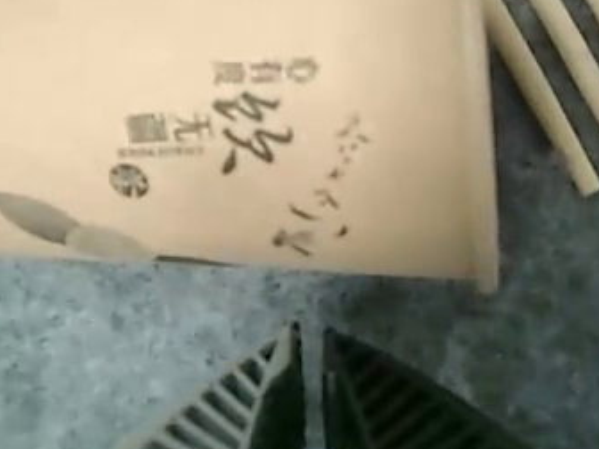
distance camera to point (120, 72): 11.4 cm.
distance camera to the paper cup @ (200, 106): 11.1 cm.
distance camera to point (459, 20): 10.0 cm.
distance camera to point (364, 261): 12.2 cm.
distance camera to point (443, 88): 10.2 cm.
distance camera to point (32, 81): 11.9 cm.
